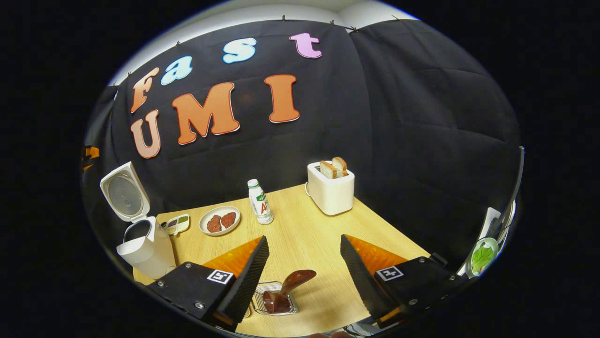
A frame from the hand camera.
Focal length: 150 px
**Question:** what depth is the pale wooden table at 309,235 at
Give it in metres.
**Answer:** Close to 0.448m.

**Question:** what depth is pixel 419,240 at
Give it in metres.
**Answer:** Close to 0.618m.

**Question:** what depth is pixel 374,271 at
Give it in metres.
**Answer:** Close to 0.069m.

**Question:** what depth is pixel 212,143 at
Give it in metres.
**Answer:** Close to 0.674m.

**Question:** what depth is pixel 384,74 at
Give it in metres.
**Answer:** Close to 0.585m.

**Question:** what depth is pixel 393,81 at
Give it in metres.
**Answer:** Close to 0.561m.

